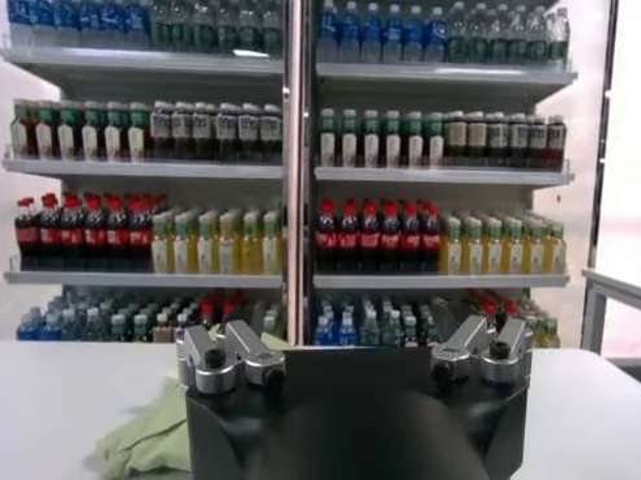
<question>The spot at pixel [140, 82] is how far from the camera?</question>
<answer>That's 168cm.</answer>
<question>How much distance separates the camera from the spot at pixel [354, 251]?</question>
<answer>The camera is 148cm from the spot at pixel [354, 251].</answer>
<question>Say the depth of the spot at pixel [380, 159].</question>
<answer>It's about 149cm away.</answer>
<question>dist the spot at pixel [354, 251] to the spot at pixel [140, 82]?</question>
<answer>About 102cm apart.</answer>
<question>How far would I have to move to get from the spot at pixel [347, 285] to the spot at pixel [380, 159] in a straight line?</question>
<answer>roughly 45cm</answer>
<question>How far off is the spot at pixel [347, 285] from whoever took this picture?</question>
<answer>143cm or so.</answer>
